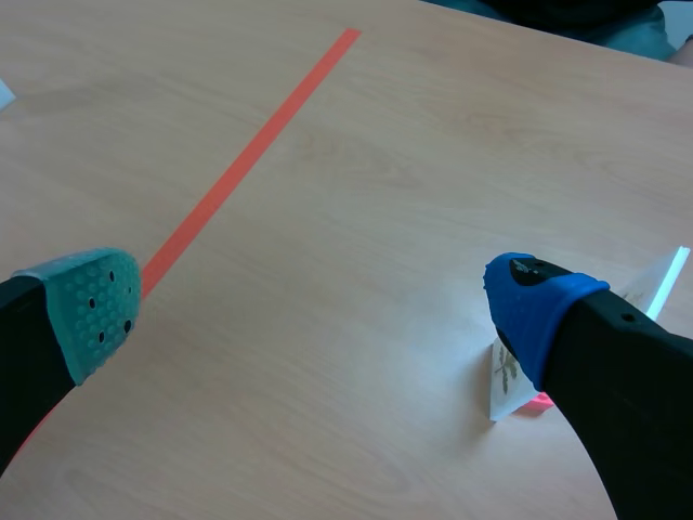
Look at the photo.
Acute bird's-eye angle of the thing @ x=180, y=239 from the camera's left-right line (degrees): 63°
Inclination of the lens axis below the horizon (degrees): 60°
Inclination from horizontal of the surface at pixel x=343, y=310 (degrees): 0°
